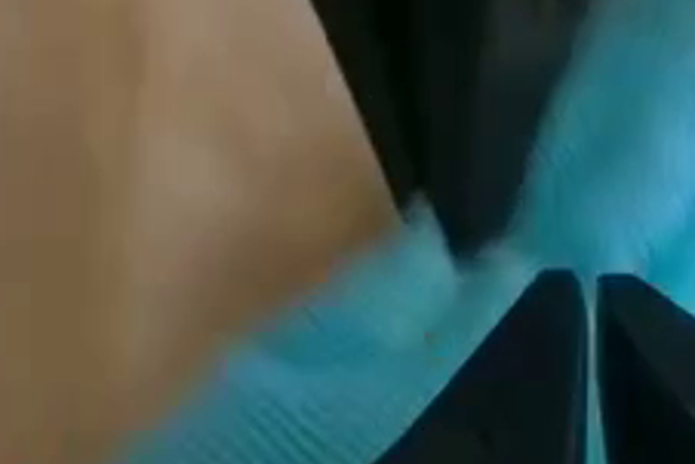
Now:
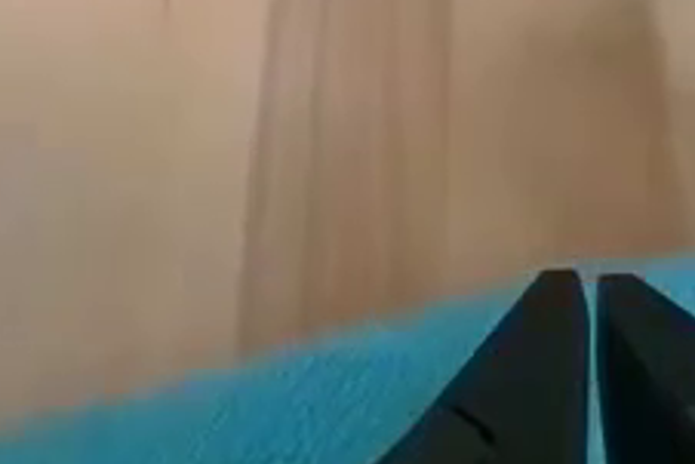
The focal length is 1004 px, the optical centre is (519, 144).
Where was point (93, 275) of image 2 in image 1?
out of view
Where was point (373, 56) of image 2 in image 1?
[62, 99]
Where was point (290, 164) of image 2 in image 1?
out of view
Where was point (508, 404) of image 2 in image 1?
on the gripper
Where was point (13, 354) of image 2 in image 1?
out of view
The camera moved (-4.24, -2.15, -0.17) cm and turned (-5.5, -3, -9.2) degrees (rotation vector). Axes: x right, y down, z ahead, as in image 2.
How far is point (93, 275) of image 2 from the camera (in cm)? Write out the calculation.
Same point in image 1: out of view, so can't triangulate
Depth by eye ~ 14.9 cm
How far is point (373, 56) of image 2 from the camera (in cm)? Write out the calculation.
Same point in image 1: (62, 99)
Lens distortion: small
Without the rotation = (62, 99) rotated by (5.5, 3, 9.2) degrees = (139, -64)
Disparity in x = 139 - 373 = -234 px
Pixels from centre = 139 - 519 = -380 px
Depth = (focal length * move right - pixels from centre * move ahead) / disparity = (1004 * (-4.24) - (-380) * (-0.17)) / (-234) = (-4256.96 - 64.6) / (-234) = -4321.56 / (-234) = 18.5 cm
